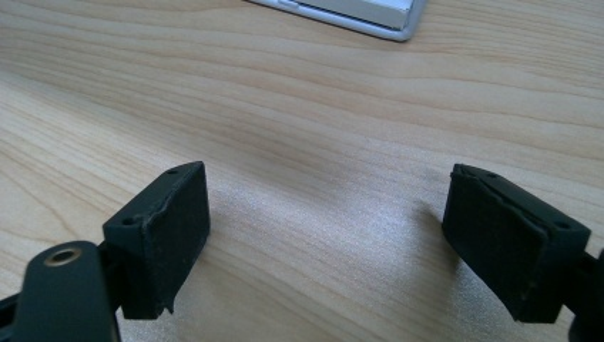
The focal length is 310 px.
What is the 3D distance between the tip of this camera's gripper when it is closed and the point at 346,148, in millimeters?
18

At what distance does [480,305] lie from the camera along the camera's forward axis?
3.62 inches

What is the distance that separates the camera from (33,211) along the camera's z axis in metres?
0.104

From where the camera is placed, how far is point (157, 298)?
0.207ft

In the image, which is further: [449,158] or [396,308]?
[449,158]

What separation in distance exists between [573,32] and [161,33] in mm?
197

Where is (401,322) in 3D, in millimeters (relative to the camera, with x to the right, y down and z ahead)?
(29, 44, 90)

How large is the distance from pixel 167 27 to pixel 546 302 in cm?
17.1

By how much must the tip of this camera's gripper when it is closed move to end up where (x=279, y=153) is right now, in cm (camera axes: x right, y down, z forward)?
(-1.7, -1.3, 0.4)

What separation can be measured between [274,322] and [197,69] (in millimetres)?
106

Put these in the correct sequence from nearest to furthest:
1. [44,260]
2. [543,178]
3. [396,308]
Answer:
[44,260] < [396,308] < [543,178]

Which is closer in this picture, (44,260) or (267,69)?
(44,260)

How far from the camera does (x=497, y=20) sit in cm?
15.1

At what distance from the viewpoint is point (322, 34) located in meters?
0.145

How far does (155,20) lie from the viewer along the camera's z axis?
0.149 meters

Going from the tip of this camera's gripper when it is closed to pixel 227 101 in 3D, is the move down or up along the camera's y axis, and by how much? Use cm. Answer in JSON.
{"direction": "up", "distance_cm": 3.5}

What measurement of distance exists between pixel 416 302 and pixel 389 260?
14 millimetres

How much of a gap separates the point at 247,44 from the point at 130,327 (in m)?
0.118

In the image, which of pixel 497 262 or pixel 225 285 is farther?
pixel 225 285

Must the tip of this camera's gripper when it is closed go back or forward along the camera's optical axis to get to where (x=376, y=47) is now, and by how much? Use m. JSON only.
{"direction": "forward", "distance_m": 0.029}

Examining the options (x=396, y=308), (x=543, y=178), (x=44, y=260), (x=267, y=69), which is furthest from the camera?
(x=267, y=69)

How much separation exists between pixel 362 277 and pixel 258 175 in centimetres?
4.9

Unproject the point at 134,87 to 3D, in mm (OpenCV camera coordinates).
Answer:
(-70, -35, 130)

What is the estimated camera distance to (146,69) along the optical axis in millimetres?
135

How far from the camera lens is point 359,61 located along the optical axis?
0.137 meters

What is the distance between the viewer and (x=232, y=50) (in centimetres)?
14.0

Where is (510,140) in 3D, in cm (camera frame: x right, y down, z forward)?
(8.1, -1.2, 12.0)
